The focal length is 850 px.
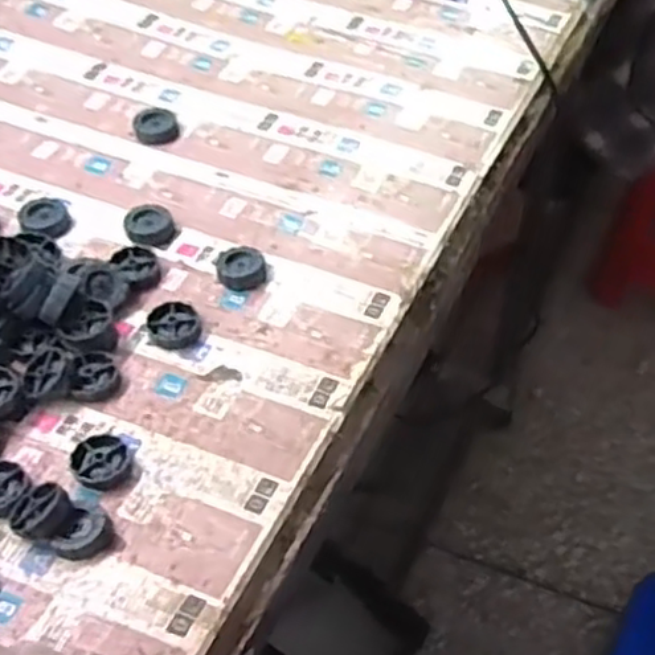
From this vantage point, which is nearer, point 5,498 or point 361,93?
point 5,498

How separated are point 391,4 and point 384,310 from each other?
0.466 metres

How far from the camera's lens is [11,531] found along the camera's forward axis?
575 mm

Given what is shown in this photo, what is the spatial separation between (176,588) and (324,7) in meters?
0.704

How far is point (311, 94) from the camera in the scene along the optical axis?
90.6cm

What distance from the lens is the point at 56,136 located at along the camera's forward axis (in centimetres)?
88.1

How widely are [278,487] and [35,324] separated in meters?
0.242

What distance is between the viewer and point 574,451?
4.707 ft

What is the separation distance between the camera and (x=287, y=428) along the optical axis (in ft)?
2.025

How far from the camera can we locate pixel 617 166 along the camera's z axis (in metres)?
1.386

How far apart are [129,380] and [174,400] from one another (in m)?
0.039

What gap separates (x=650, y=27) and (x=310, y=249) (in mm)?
859

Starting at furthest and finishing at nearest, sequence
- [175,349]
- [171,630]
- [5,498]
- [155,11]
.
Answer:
[155,11]
[175,349]
[5,498]
[171,630]

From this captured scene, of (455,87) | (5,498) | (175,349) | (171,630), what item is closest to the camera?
(171,630)

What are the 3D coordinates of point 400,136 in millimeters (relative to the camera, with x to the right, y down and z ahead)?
(72, -173, 842)

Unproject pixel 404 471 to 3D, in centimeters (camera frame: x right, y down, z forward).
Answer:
(12.7, 24.1, 138.4)

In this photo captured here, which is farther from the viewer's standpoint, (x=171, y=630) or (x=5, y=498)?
(x=5, y=498)

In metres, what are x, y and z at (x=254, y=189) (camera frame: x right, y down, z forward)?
(-0.060, -0.116, 0.809)

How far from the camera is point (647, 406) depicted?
4.892ft

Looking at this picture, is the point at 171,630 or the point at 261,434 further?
the point at 261,434

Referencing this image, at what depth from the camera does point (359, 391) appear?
0.637 metres

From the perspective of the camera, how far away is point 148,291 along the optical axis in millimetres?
719

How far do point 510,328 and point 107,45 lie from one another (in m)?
0.732
